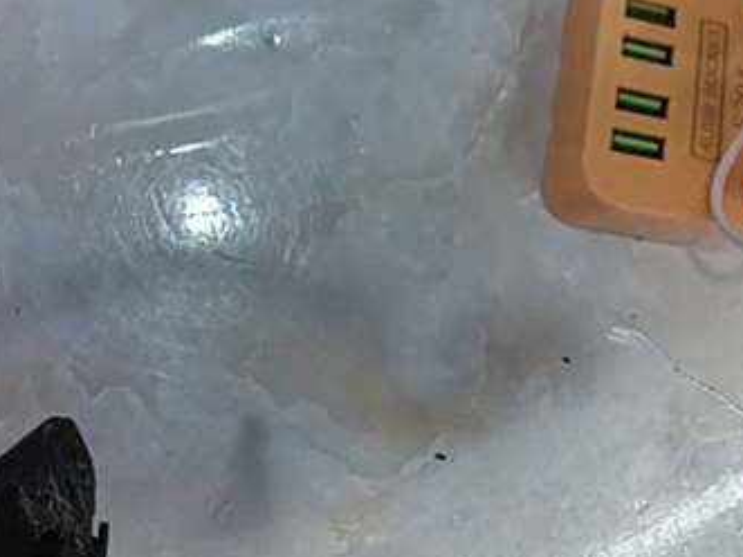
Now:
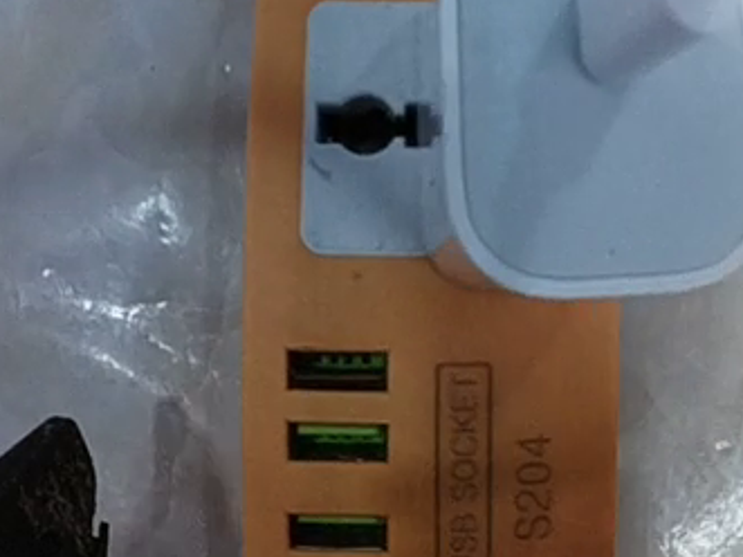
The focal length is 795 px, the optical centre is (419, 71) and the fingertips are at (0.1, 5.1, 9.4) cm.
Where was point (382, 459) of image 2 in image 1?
[669, 65]
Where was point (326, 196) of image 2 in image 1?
out of view
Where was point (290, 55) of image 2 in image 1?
out of view
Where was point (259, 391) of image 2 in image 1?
[610, 15]
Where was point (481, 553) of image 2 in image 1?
[716, 130]
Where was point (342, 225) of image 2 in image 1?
out of view
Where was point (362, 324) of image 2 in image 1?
out of view
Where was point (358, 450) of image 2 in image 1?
[655, 60]
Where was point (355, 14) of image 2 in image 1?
out of view
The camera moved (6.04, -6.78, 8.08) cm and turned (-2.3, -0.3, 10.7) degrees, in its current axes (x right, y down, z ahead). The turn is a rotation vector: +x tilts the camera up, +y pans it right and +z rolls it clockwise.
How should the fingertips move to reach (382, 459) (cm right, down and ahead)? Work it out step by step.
Same point in image 1: (669, 65)
Lens distortion: too large to triangulate
Depth by eye ≈ 9.2 cm
Right of the camera ≈ -0.5 cm
Down from the camera ≈ 4.9 cm
Offset = (right, down, depth) - fingertips = (-0.5, 4.9, 9.2) - (0.1, 5.1, 9.4) = (-0.6, -0.2, -0.2) cm
Between the fingers? yes
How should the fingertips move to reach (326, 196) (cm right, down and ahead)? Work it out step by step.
Same point in image 1: out of view, so can't triangulate
Depth by eye ≈ 10.0 cm
Right of the camera = (x - centre x) × depth / focal length = (326 - 419) × 10.0 / 795 = -1.2 cm
Down from the camera = (y - centre y) × depth / focal length = (196 - 71) × 10.0 / 795 = 1.6 cm
Offset = (right, down, depth) - fingertips = (-1.2, 1.6, 10.0) - (0.1, 5.1, 9.4) = (-1.3, -3.5, 0.6) cm
Between the fingers? no
